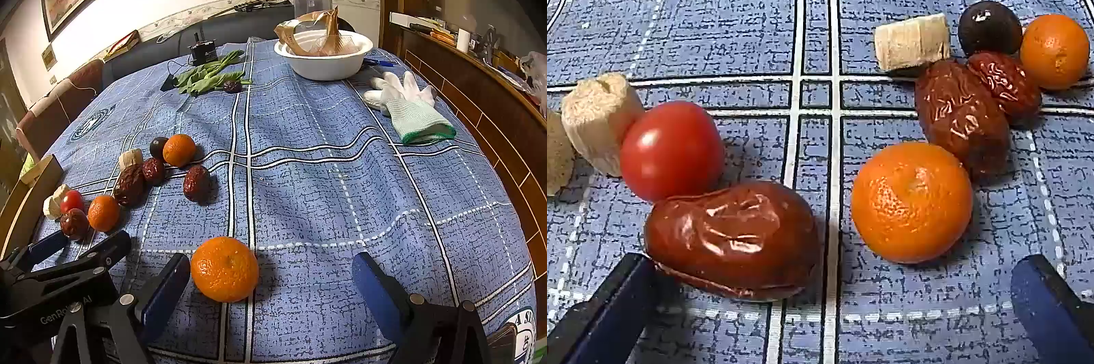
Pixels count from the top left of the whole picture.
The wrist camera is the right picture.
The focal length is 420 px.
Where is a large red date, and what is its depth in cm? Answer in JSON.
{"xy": [734, 241], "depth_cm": 9.2}
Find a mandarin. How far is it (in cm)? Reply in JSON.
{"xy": [911, 202], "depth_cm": 10.1}
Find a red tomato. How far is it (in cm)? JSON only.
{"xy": [671, 149], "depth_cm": 11.0}
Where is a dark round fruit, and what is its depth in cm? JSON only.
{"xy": [989, 26], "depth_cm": 15.1}
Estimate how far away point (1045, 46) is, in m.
0.141
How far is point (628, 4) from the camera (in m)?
0.189
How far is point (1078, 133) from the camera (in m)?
0.142
